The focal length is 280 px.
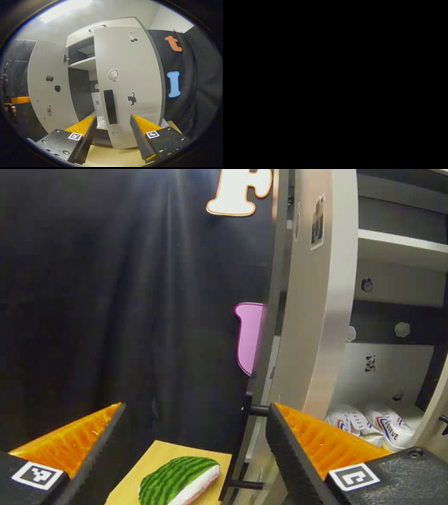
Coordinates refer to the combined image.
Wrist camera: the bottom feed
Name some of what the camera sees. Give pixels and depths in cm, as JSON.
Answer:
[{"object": "shoe cabinet", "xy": [409, 230], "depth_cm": 54.1}]

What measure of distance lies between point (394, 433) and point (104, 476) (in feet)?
1.79

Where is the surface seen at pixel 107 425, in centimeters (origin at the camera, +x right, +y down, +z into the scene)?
(-5.5, 5.2, 12.3)

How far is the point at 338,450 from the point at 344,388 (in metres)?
0.64

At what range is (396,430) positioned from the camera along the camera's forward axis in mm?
453

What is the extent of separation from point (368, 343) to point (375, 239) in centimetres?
35.8

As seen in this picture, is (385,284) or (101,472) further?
(385,284)

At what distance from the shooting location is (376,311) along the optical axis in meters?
0.61

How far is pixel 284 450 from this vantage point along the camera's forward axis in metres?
0.12

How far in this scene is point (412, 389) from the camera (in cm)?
66.3

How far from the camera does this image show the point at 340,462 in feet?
0.31

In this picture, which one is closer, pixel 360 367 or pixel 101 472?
pixel 101 472

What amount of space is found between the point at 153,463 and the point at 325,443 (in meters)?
0.85

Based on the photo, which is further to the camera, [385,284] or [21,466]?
[385,284]

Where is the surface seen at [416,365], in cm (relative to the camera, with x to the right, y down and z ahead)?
(53.2, 11.8, 64.1)

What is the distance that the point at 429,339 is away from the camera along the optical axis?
0.62 m

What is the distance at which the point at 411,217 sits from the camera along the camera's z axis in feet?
1.74

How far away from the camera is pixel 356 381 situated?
0.66m
